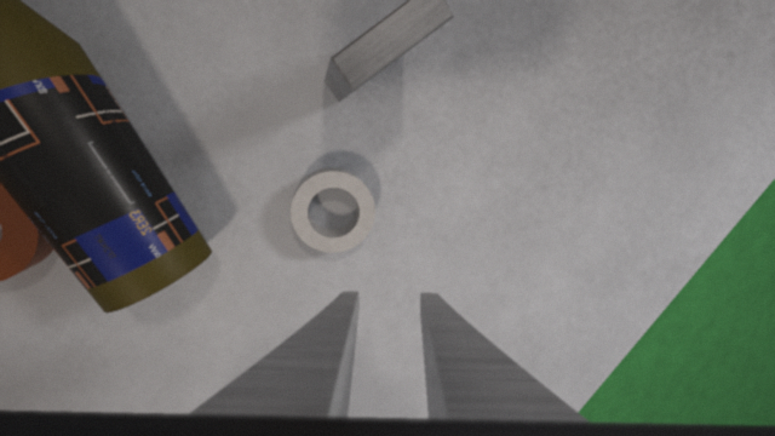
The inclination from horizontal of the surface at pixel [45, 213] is 20°.
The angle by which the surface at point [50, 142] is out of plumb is 70°.
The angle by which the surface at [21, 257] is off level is 0°.
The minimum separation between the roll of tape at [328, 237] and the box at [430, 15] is 0.041 meters.
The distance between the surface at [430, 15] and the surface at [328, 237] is 0.136 meters.
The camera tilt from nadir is 19°.
